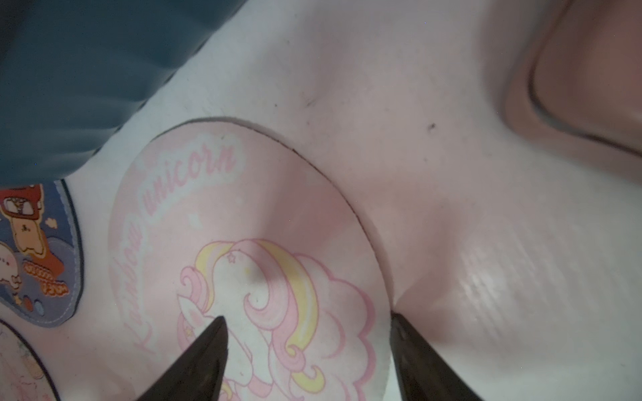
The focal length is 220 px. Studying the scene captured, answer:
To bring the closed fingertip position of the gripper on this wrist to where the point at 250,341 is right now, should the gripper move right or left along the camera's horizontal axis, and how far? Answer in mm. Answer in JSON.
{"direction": "left", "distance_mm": 33}

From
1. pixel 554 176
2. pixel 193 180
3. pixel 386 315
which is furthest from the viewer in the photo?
pixel 193 180

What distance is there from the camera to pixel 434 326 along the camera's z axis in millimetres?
88

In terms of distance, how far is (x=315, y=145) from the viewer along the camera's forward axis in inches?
3.65

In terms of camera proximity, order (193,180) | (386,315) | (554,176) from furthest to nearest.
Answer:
(193,180) → (386,315) → (554,176)

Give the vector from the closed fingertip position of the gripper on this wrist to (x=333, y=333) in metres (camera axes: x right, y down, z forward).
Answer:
(0.010, 0.007, 0.009)

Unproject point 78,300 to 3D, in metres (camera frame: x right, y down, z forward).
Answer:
(-0.182, 0.074, 0.176)

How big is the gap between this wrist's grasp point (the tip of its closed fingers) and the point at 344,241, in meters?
0.04

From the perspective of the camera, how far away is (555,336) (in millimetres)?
76

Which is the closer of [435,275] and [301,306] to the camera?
[435,275]

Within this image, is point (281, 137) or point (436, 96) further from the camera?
point (281, 137)

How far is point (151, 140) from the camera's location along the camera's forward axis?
0.12m

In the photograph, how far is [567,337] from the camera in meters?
0.07

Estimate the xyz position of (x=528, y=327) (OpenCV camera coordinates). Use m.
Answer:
(0.076, 0.041, 0.078)

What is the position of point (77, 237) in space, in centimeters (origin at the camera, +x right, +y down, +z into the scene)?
(-16.8, 2.5, 16.1)

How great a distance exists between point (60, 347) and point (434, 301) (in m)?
0.31

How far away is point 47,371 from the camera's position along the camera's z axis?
21.7 centimetres

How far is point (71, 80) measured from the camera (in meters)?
0.07

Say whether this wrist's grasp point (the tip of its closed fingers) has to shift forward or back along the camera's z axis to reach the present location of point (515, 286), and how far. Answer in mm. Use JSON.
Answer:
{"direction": "back", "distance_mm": 18}

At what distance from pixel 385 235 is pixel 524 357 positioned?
6.2 centimetres

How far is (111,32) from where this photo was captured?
6.8cm

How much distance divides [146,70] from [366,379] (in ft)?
0.51

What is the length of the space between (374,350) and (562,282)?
2.76 inches

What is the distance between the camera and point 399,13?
0.07 meters

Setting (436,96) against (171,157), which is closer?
(436,96)

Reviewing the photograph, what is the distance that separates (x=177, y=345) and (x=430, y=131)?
0.18m

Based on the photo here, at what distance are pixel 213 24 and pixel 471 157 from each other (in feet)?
0.35
